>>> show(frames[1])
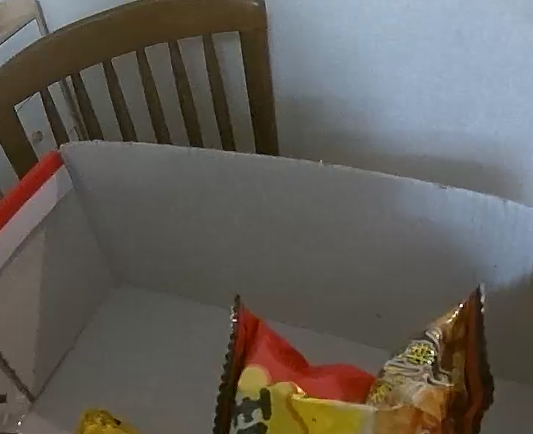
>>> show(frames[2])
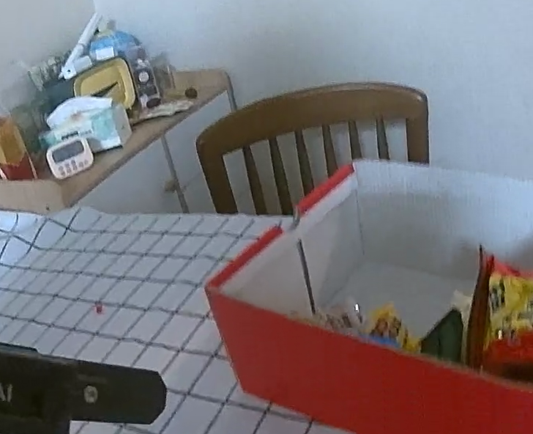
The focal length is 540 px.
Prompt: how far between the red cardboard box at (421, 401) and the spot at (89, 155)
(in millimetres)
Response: 792 millimeters

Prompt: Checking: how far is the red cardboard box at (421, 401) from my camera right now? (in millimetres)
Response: 283 millimeters

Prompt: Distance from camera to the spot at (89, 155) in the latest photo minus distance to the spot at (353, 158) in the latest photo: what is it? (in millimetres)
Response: -164 millimeters

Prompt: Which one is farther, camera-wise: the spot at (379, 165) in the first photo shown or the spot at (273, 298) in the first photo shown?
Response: The spot at (379, 165) in the first photo shown

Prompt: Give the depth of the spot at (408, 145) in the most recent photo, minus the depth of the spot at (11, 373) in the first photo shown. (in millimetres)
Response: 780 millimeters

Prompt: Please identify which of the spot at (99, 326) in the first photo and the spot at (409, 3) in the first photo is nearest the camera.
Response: The spot at (99, 326) in the first photo

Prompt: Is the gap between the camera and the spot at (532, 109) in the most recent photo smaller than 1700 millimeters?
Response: Yes

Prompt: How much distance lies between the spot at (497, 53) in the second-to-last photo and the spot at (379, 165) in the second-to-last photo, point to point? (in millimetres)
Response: 336 millimeters

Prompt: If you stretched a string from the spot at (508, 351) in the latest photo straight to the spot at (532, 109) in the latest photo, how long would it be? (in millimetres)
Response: 915 millimeters

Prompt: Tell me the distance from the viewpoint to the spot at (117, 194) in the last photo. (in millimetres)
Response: 939 millimeters

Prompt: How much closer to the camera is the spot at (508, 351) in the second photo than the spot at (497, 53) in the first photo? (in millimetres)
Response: 588 millimeters

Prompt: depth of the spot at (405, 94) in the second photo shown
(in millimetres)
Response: 999 millimeters

